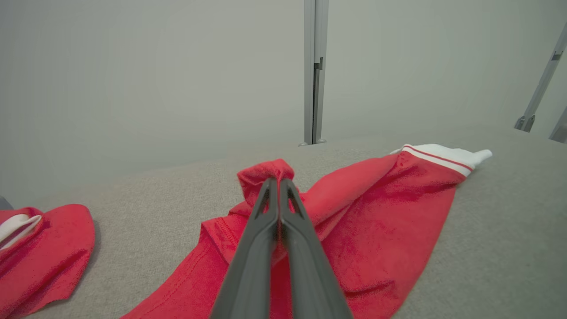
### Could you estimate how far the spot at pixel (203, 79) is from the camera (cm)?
57.8 cm

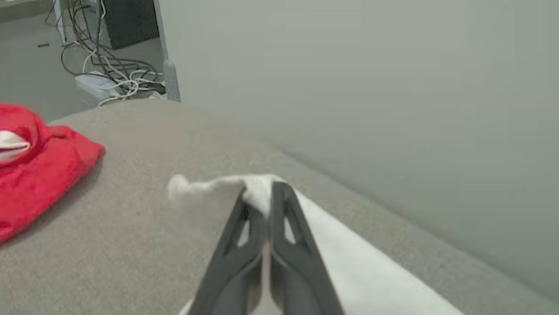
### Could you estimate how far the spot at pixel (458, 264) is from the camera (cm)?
25.7 cm

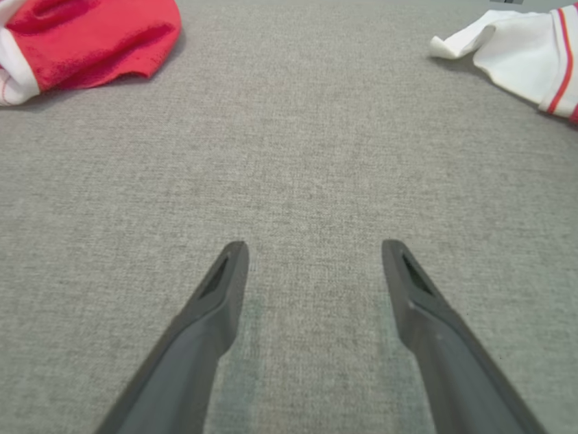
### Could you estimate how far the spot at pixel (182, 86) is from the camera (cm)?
20.6 cm

